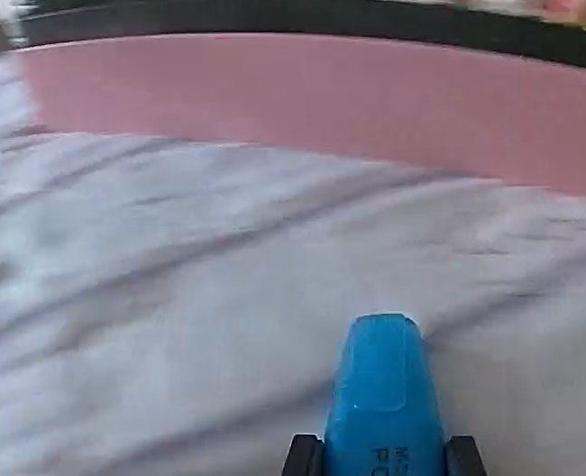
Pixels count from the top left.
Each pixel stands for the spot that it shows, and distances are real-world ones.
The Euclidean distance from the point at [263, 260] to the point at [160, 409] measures 2.1 in.
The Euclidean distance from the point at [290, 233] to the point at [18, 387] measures 3.7 in.
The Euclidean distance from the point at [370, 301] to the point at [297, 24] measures 3.6 in.
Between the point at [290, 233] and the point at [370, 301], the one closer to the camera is the point at [370, 301].
